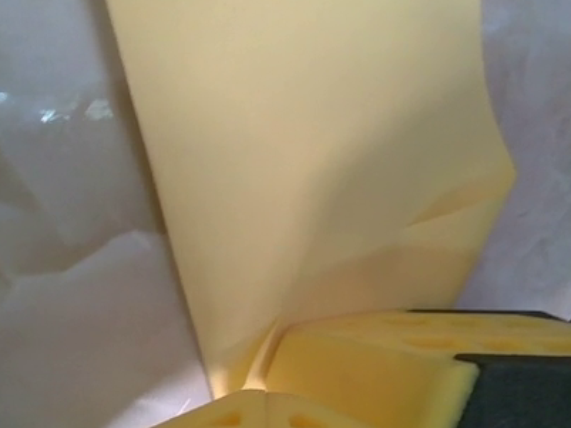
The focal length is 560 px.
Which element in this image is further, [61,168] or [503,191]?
[503,191]

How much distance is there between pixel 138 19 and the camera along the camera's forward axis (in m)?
0.08

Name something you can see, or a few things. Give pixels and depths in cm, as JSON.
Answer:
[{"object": "sheet", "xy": [302, 84], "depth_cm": 10.4}]

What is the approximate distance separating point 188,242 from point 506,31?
0.339 ft

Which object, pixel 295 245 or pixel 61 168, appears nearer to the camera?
pixel 61 168

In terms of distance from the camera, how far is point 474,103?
5.59 inches

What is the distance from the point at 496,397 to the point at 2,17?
0.09m

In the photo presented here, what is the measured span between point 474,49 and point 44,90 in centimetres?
10.3

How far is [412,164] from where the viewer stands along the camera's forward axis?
129 mm

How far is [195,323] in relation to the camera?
0.332 feet

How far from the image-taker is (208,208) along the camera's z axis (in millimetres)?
96

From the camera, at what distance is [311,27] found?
0.335 ft

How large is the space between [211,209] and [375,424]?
4.5 centimetres

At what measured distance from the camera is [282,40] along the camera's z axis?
99 mm

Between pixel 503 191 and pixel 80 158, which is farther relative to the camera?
pixel 503 191

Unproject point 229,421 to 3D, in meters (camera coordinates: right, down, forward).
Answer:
(-0.008, 0.030, 0.080)

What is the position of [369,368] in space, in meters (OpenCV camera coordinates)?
(0.014, 0.026, 0.093)

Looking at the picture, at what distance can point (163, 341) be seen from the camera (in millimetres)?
98
